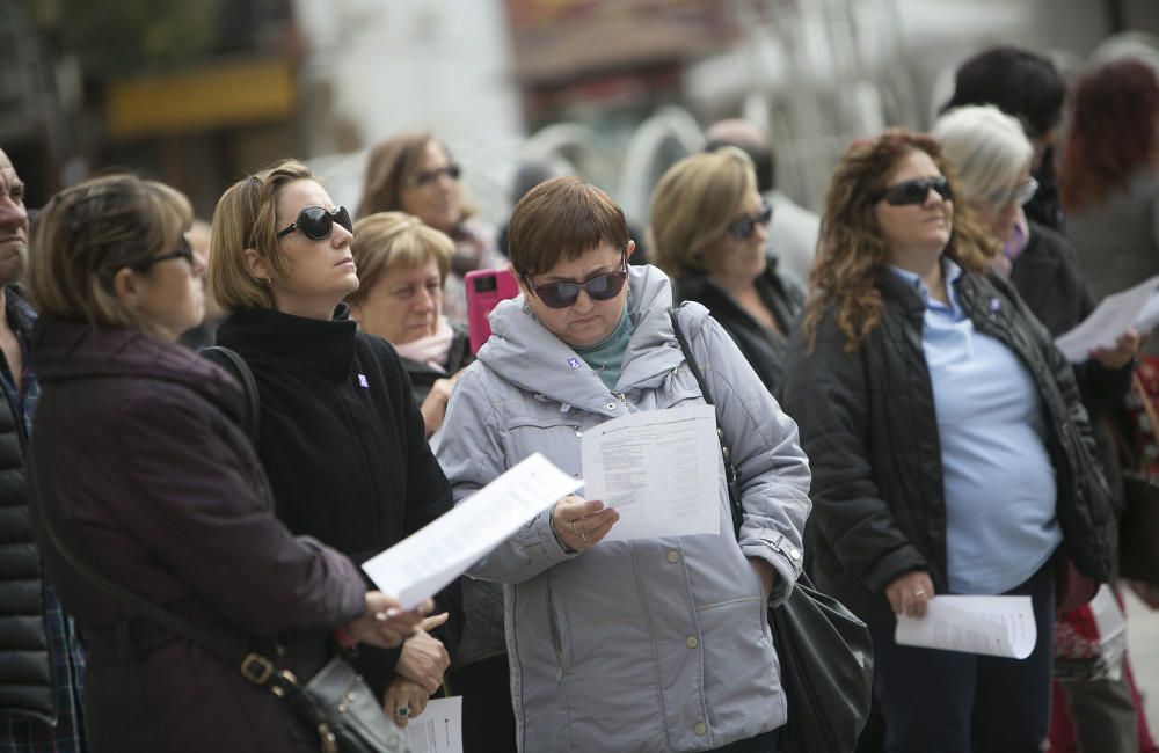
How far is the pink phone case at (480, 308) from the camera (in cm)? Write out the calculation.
Edges: (471, 271), (477, 353)
Real size ~ 23.0 cm
Size in the image = sqrt((477 - 471)**2 + (353 - 271)**2) = 82 px
Focal length ~ 3010 px
Distance from the camera = focal length * real size / size in the image = 3010 * 23.0 / 82 = 844.3 cm
